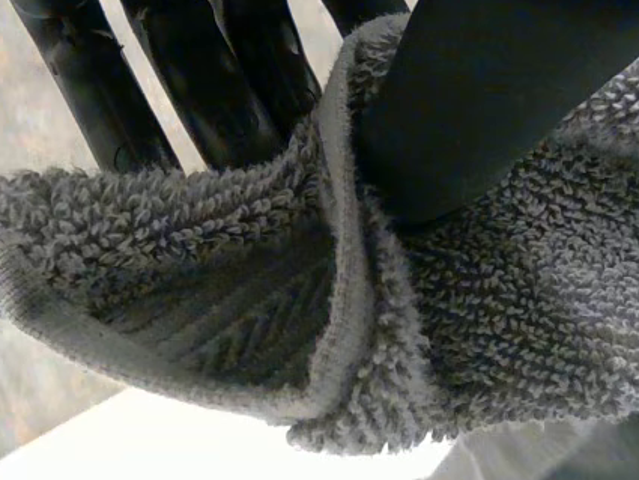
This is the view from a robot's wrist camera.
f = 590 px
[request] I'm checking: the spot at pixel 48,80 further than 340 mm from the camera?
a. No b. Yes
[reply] b
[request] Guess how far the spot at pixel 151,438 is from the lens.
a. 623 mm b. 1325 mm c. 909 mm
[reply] a
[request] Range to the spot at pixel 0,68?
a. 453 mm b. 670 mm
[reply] b
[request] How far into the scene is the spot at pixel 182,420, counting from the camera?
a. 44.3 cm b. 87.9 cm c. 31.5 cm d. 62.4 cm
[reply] d
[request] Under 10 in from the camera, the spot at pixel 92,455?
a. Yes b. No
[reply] b
